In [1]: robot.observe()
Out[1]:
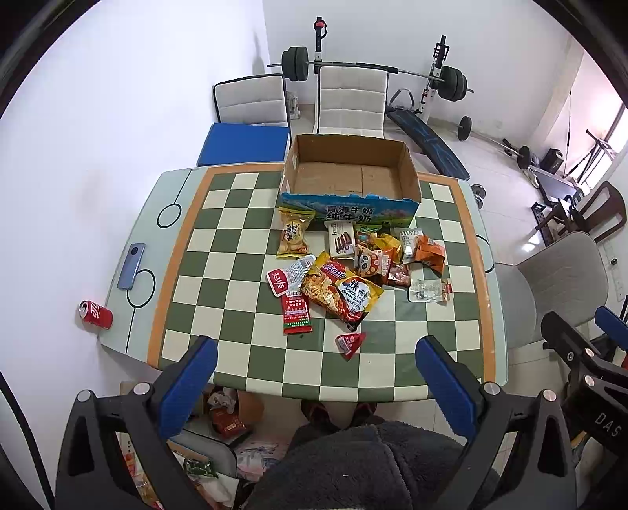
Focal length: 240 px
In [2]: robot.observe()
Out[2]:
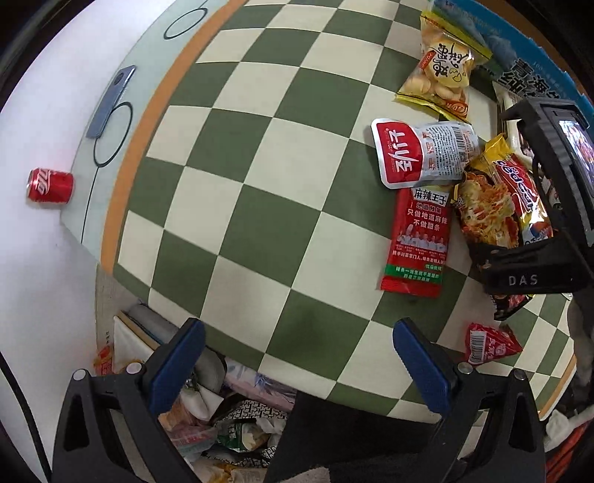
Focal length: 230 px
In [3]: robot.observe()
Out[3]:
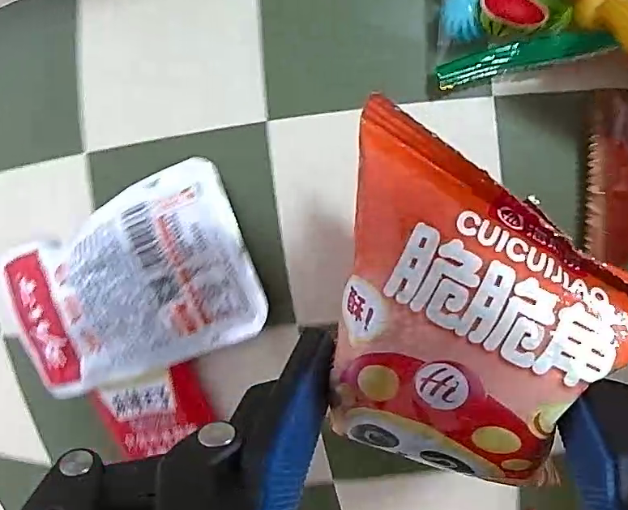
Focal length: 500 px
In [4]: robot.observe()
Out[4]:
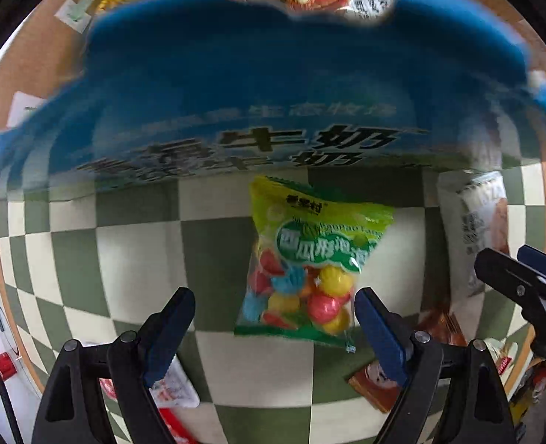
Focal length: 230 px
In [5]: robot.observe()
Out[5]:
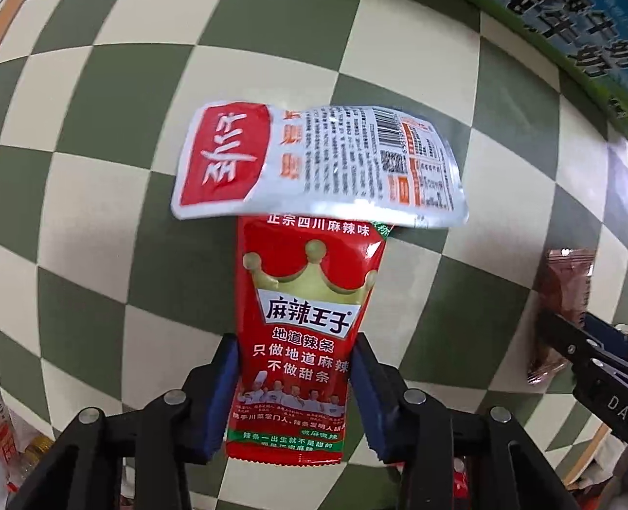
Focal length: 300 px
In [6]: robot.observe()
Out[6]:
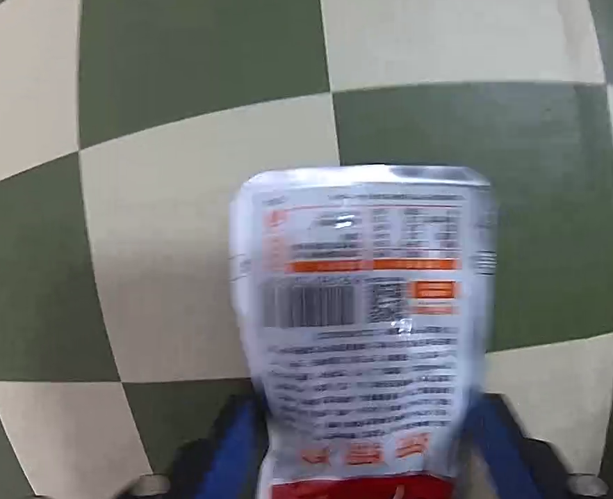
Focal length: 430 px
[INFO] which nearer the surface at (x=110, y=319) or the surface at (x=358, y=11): the surface at (x=358, y=11)
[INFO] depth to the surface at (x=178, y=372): 0.123 m
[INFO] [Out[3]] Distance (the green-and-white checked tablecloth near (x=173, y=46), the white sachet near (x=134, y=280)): 0.082 m
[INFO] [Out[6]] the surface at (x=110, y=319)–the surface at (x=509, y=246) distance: 0.119 m
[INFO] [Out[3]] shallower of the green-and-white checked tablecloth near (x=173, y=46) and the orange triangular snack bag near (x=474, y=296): the orange triangular snack bag
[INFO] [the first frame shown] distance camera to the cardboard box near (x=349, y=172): 0.664 m
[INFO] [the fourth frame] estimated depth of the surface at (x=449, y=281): 0.125 m
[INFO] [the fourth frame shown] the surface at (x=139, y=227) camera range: 0.129 m
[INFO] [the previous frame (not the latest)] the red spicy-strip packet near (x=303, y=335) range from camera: 0.099 m
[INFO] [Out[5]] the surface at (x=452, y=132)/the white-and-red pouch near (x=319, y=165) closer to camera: the white-and-red pouch near (x=319, y=165)
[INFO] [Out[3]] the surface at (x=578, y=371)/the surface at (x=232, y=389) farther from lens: the surface at (x=232, y=389)
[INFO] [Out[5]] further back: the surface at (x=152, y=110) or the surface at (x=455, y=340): the surface at (x=455, y=340)
